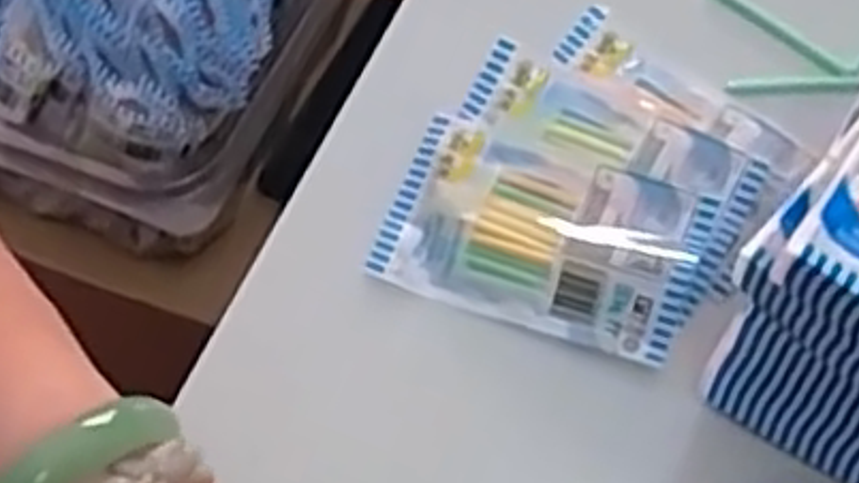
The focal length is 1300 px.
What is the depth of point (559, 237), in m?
0.426
